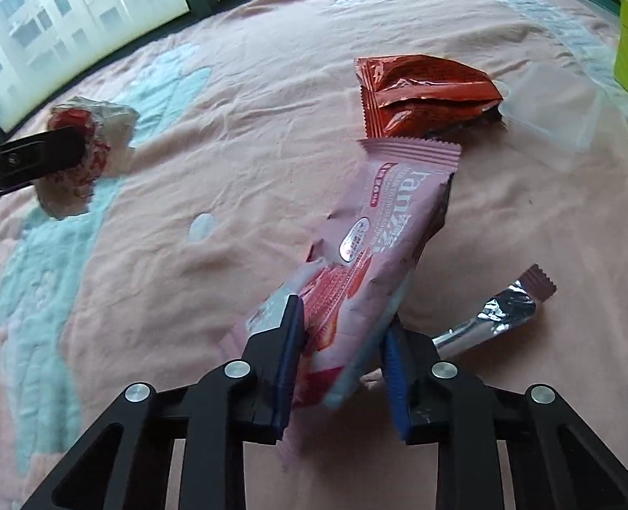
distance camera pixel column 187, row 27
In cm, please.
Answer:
43.4
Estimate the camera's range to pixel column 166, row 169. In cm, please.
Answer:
23.7
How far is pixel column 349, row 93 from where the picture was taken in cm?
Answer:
22.9
